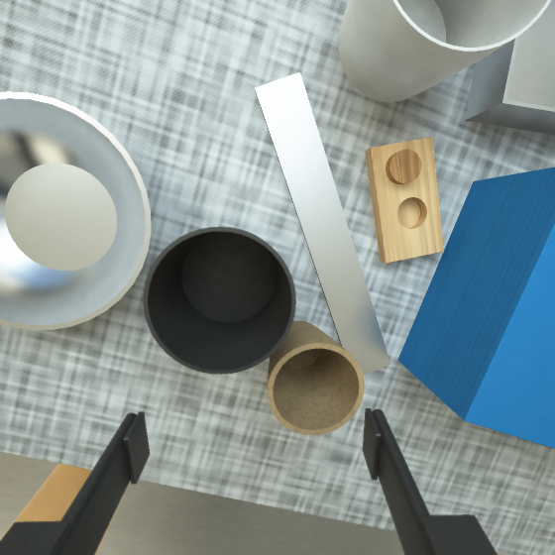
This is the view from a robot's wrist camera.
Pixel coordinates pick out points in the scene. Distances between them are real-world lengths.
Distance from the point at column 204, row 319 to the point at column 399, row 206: 0.15 m
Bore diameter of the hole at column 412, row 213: 0.02 m
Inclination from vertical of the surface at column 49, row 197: 90 degrees
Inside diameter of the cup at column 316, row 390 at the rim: 0.05 m
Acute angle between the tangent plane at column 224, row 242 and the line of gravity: 90 degrees
